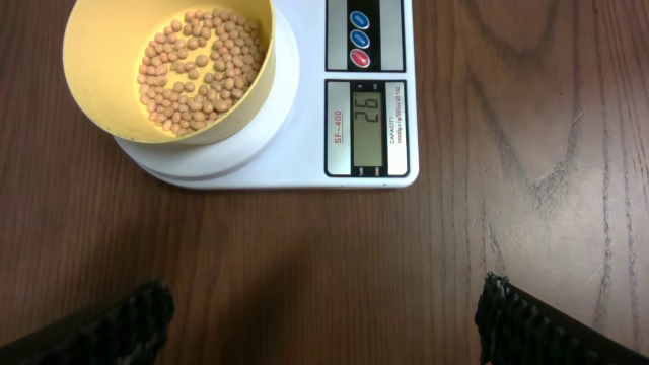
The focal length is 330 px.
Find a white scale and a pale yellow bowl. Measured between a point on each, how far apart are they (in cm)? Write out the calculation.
White scale: pixel (328, 137), depth ≈ 21.9 cm
Pale yellow bowl: pixel (114, 25), depth ≈ 19.9 cm
Difference in the image plane ≈ 14.6 cm
Depth difference = 21.9 - 19.9 = 2.0 cm
Distance = √(difference in the image plane² + depth difference²) = √(14.6² + 2.0²) = 14.7 cm
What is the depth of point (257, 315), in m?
0.222
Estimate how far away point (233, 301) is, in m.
0.226
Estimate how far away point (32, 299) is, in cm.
24.5
